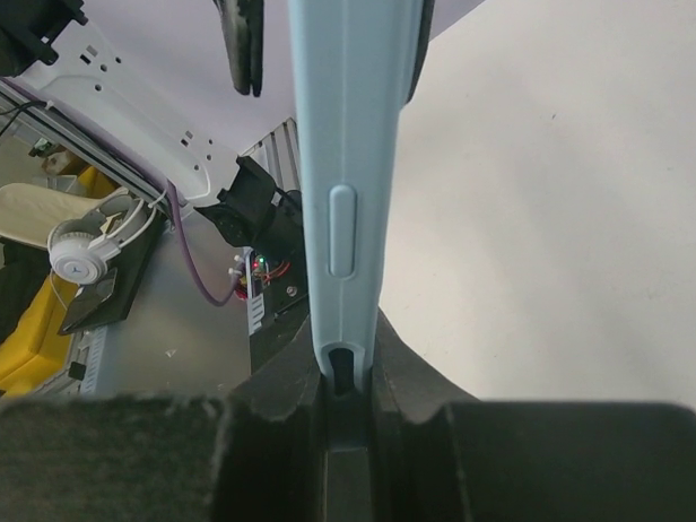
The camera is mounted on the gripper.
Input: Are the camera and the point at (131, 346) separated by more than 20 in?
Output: yes
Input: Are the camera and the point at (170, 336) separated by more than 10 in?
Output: yes
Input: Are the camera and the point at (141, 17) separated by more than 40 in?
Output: no
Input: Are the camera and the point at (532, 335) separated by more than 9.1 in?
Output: yes
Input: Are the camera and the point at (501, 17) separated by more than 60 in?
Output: no
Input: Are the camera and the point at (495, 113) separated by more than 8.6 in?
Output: yes
